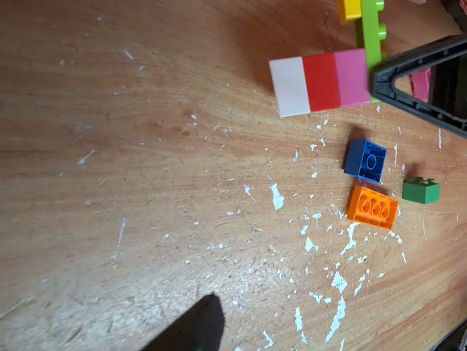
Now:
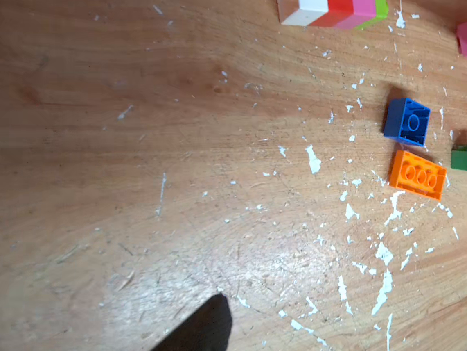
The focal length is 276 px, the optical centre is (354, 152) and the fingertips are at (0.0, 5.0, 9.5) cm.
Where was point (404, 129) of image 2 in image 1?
[362, 167]
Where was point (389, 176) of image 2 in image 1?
[347, 209]
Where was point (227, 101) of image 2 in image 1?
[195, 143]
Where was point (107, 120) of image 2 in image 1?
[65, 166]
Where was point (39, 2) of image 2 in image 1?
out of view
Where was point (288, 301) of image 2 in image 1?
[245, 337]
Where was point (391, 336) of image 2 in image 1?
out of view
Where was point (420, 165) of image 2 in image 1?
[375, 198]
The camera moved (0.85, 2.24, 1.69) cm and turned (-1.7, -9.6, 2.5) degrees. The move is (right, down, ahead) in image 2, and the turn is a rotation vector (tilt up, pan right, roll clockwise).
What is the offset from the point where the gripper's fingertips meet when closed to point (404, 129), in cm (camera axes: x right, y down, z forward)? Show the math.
In image 1: (362, 167)
Lens distortion: small, but non-square pixels can throw off triangulation
Depth: about 23.1 cm
Right of the camera = (x - centre x) * depth / focal length = (404 - 354) * 23.1 / 276 = 4.2 cm
Down from the camera = (y - centre y) * depth / focal length = (129 - 152) * 23.1 / 276 = -1.9 cm
From the fingertips = (right, down, depth) - fingertips = (4.2, -1.9, 23.1) - (0.0, 5.0, 9.5) = (4.2, -6.9, 13.6) cm
Would the fingertips close on that exact spot? no
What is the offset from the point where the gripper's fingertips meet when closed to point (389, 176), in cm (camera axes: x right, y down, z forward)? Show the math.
In image 1: (347, 209)
Lens distortion: small, but non-square pixels can throw off triangulation
Depth: about 24.9 cm
Right of the camera = (x - centre x) * depth / focal length = (389 - 354) * 24.9 / 276 = 3.2 cm
Down from the camera = (y - centre y) * depth / focal length = (176 - 152) * 24.9 / 276 = 2.2 cm
From the fingertips = (right, down, depth) - fingertips = (3.2, 2.2, 24.9) - (0.0, 5.0, 9.5) = (3.2, -2.8, 15.4) cm
Would the fingertips close on that exact spot? no
